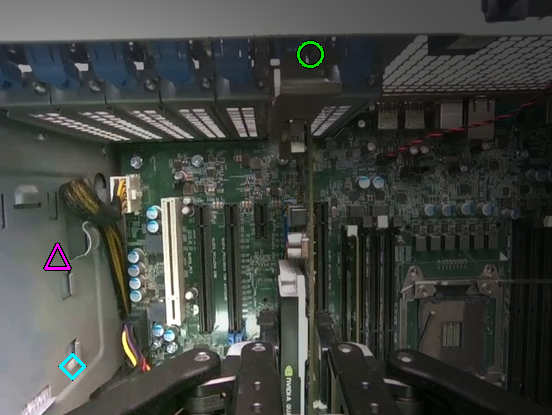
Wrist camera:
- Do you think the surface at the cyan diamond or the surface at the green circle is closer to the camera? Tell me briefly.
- It's the surface at the green circle.
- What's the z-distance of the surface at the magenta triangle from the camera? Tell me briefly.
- Around 17.2 cm.
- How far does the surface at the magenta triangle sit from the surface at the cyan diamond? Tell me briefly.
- It's about 6.1 cm.
